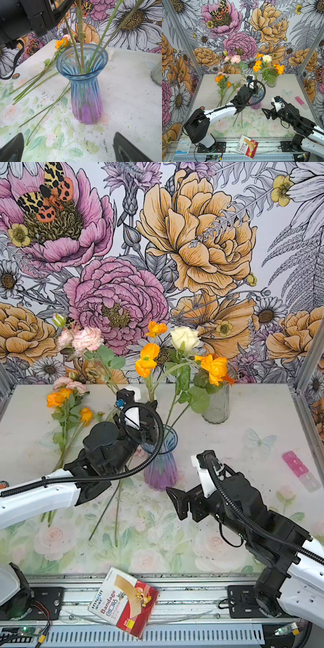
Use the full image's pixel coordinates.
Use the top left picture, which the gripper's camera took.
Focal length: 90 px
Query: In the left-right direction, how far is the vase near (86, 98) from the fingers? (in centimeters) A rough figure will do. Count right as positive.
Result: 4
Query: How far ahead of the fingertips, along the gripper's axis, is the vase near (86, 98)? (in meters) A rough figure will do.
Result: 0.12
